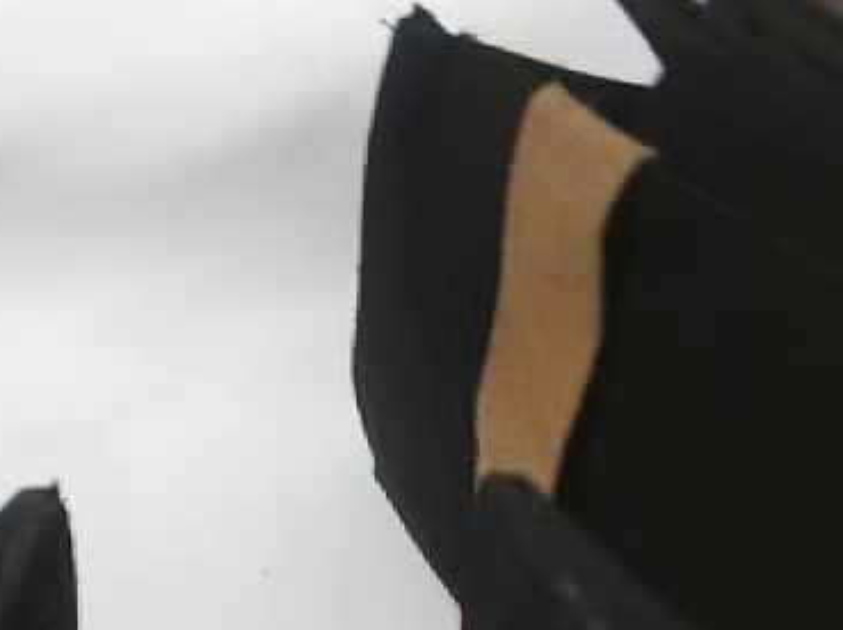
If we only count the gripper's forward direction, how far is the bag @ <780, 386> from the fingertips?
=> 8.1cm
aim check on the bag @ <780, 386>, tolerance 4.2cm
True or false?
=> False
